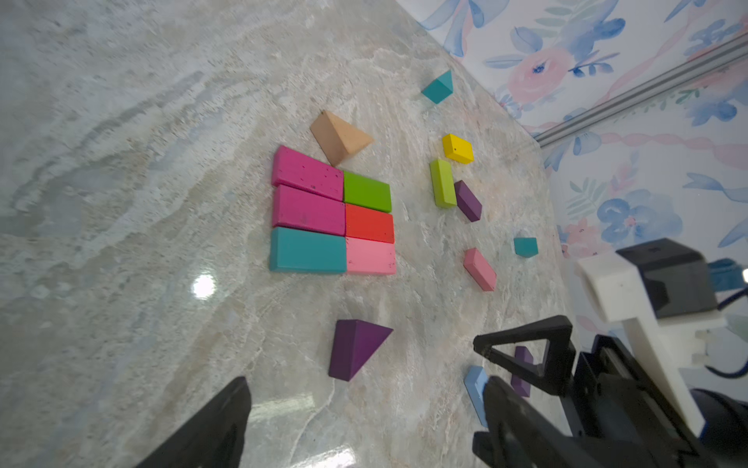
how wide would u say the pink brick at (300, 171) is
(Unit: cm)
2.8 cm
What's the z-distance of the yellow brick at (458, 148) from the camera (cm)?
39.8 cm
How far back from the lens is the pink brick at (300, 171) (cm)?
21.4 cm
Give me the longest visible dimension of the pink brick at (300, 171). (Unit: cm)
6.2 cm
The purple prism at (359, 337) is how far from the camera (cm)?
20.1 cm
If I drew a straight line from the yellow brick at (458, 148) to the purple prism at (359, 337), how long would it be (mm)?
314 mm
